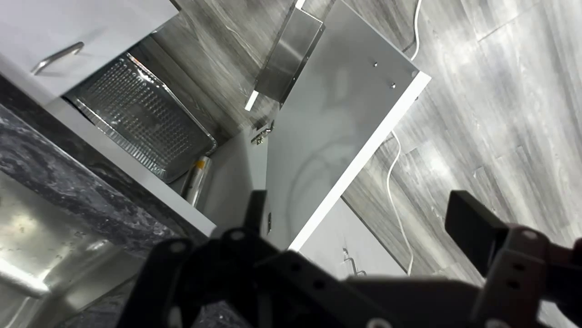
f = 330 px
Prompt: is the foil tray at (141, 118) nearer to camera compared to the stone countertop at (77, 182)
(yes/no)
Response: no

